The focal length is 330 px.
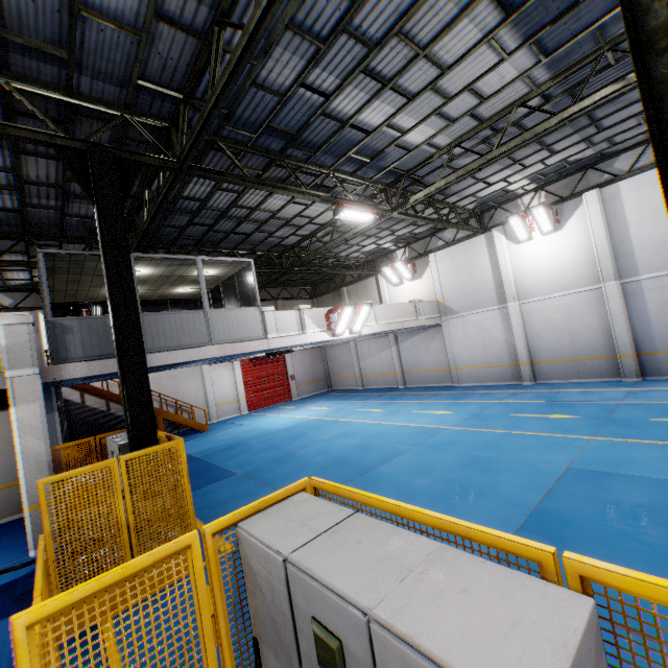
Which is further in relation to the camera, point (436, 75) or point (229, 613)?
point (436, 75)

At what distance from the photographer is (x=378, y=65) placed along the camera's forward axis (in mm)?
7145

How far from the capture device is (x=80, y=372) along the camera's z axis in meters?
8.65

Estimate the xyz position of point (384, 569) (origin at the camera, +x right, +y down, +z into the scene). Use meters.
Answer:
(0.26, 1.22, 1.73)

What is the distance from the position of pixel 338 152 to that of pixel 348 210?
5.43ft

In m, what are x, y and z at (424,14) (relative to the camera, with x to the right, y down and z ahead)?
(1.67, -5.92, 6.18)

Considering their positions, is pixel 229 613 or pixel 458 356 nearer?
pixel 229 613

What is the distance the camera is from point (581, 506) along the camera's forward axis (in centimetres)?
569

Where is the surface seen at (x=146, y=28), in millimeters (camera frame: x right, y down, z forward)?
(-3092, -5038, 5512)

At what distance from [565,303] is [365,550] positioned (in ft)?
55.7

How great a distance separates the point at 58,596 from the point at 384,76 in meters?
9.55

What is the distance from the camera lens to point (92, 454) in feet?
27.5

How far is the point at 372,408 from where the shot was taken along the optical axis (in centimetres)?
1738

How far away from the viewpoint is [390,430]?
12.6 m

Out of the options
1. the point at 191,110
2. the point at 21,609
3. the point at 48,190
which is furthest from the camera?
the point at 48,190

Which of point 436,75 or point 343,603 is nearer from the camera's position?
point 343,603

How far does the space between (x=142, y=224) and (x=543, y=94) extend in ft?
39.4

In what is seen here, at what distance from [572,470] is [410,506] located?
6813mm

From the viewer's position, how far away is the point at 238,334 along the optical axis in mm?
11609

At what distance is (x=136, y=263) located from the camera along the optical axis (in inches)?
415

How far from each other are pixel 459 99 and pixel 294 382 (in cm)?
2130

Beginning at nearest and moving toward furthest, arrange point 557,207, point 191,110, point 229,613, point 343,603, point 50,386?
point 343,603
point 229,613
point 191,110
point 50,386
point 557,207

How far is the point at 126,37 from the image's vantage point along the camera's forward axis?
5660 mm
